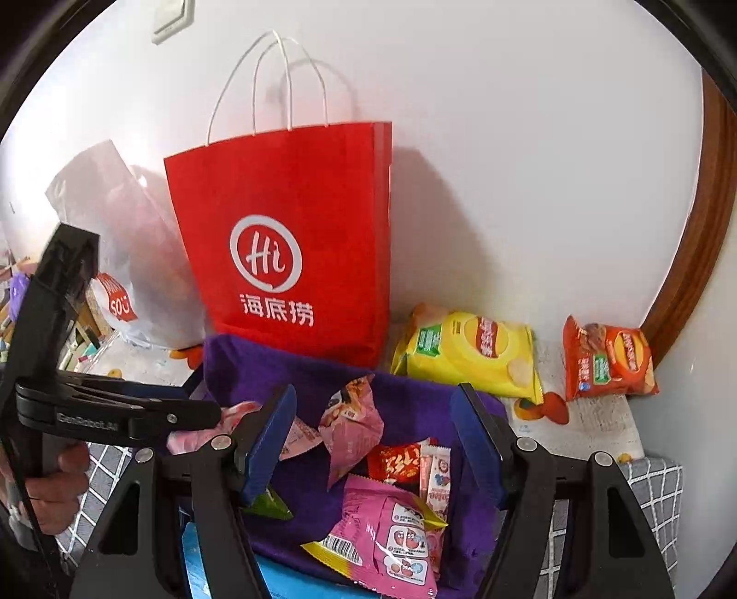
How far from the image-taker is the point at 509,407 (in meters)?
0.297

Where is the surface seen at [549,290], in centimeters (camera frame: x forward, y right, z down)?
(34.3, 24.6, -3.3)

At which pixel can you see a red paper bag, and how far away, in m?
[295,240], 0.238 m

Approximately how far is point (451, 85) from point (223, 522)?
0.352m

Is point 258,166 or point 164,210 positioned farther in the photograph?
point 164,210

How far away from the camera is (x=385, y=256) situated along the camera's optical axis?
286 mm

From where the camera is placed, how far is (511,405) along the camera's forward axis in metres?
0.298

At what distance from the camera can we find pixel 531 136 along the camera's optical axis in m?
0.232

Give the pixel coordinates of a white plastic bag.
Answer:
(120, 258)

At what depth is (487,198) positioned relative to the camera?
11.48 inches

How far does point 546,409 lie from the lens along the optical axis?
29.1 cm

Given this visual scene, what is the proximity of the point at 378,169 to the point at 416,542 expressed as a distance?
0.261m

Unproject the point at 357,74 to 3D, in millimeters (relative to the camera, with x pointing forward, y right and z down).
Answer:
(224, -18, -256)

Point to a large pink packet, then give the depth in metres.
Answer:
(392, 539), 0.137 metres

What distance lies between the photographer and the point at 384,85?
230mm

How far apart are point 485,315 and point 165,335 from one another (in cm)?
46.3

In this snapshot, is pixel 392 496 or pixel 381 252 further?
pixel 381 252

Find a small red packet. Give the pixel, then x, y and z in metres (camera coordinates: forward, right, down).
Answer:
(396,461), at (0.226, 0.020, 0.130)

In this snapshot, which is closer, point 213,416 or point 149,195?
point 213,416

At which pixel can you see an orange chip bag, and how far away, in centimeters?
(608,360), 28.9 centimeters

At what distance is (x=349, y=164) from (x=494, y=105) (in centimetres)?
18.8

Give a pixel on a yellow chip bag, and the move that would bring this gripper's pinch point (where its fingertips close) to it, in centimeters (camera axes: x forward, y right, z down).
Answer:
(470, 350), offset (18.2, 11.0, 0.6)

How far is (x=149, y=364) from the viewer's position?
326 mm
